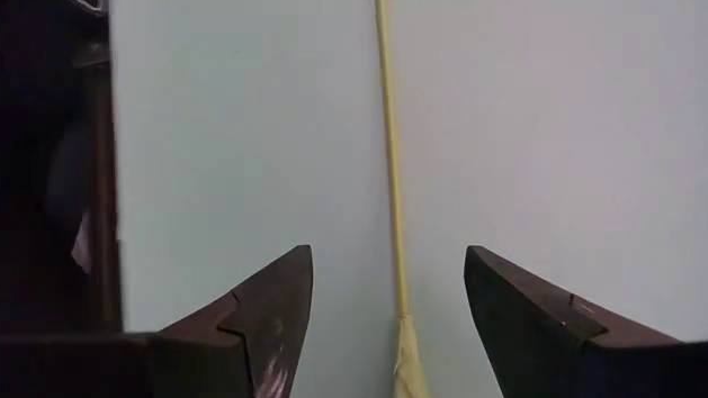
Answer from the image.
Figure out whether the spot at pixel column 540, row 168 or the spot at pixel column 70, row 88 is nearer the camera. spot at pixel column 540, row 168
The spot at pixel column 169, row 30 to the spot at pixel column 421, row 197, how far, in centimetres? 16.6
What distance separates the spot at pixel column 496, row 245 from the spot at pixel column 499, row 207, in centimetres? 1.6
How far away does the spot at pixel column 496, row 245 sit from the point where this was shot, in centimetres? 15.2
